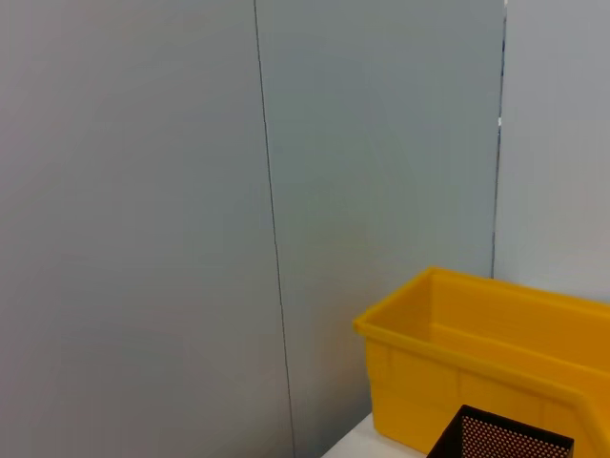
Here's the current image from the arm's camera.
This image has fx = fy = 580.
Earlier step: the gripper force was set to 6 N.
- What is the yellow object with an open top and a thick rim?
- A plastic bin
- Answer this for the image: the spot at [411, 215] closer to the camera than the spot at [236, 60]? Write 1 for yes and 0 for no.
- 0
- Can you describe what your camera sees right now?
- I see a yellow plastic bin on a white surface at the lower right, with plain grey panels behind it and to the left. A black object with a fine mesh-like texture pokes into view at the bottom edge, in front of the bin.
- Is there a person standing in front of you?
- No, I don't see a person in view.
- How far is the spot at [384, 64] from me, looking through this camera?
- approx. 54.6 centimeters
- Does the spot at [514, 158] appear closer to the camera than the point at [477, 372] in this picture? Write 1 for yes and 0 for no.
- 0
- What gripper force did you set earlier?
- I set the gripper force to 6 N.
